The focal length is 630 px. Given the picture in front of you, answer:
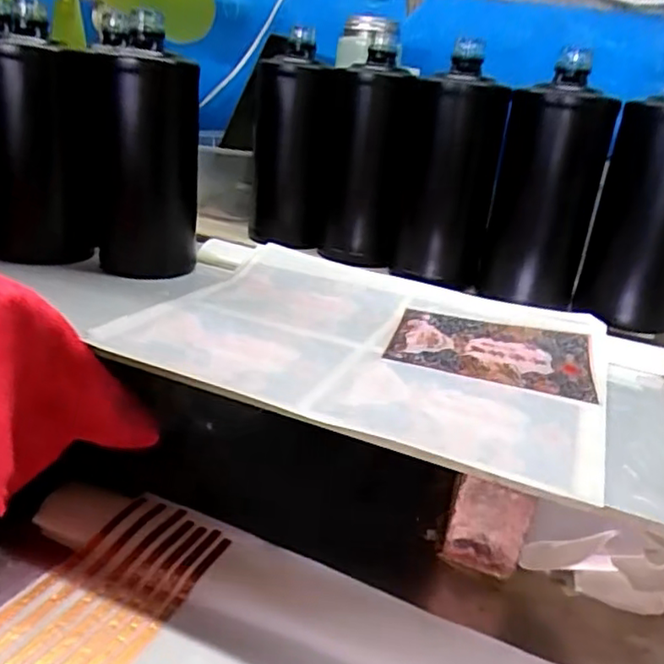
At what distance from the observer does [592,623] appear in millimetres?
398

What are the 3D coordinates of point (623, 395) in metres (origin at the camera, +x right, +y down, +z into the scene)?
(0.190, 0.041, 0.408)

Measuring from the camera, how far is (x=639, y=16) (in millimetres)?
649

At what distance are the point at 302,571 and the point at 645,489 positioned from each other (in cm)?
20.6

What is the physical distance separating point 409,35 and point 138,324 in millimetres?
418

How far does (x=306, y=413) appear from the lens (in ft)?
1.093

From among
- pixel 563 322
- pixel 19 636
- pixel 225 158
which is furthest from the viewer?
pixel 225 158

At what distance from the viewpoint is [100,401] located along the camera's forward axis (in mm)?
394

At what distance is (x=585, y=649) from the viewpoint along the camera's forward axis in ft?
1.255

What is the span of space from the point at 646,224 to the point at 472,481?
0.775 ft

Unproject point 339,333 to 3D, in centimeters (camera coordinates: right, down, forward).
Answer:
(0.5, 0.1, 44.1)

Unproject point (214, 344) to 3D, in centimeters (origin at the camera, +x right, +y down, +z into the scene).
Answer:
(-7.4, 0.8, 40.0)

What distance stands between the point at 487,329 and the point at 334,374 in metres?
0.147

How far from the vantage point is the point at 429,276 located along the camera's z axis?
53.4 cm

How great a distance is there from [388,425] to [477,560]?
154 millimetres

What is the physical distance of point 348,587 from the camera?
387 millimetres

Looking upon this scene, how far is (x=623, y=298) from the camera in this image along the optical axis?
0.487 metres

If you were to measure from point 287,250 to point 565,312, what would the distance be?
0.804ft

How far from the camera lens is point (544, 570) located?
0.426 m

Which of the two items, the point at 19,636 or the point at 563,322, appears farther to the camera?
the point at 563,322

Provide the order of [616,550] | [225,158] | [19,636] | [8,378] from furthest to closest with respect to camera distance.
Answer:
[225,158] → [616,550] → [8,378] → [19,636]

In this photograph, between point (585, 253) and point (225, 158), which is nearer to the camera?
point (585, 253)

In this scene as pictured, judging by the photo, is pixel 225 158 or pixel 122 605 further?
pixel 225 158
